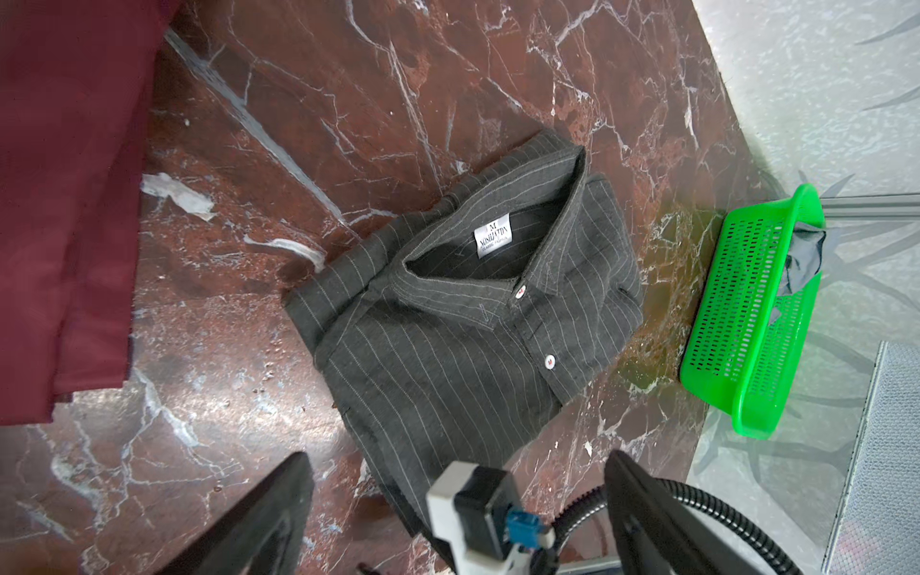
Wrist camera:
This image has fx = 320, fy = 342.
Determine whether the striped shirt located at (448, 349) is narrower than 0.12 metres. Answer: nope
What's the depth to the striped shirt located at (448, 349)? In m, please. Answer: 0.239
